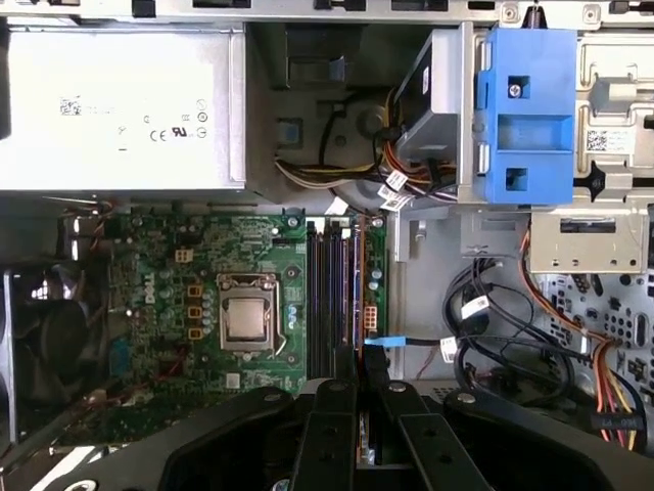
[INFO] the processor socket physical width: 5.0 centimetres
